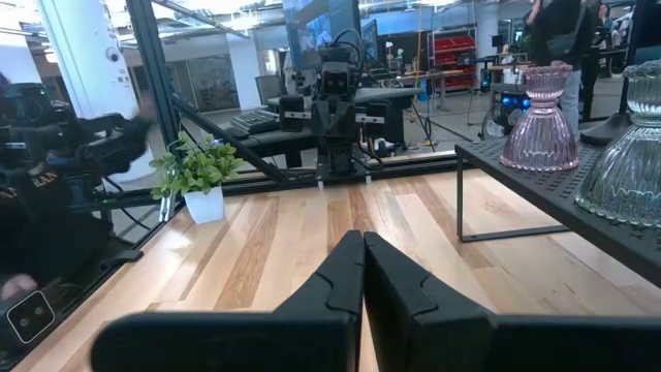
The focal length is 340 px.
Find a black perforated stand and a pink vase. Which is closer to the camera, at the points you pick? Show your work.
Black perforated stand: at (630, 242), depth ≈ 18.6 cm
Pink vase: at (540, 145), depth ≈ 31.1 cm
Compare the depths: 18.6 < 31.1
Closer to the camera: black perforated stand
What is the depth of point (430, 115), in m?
4.52
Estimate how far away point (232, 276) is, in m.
0.45
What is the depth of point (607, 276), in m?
0.36
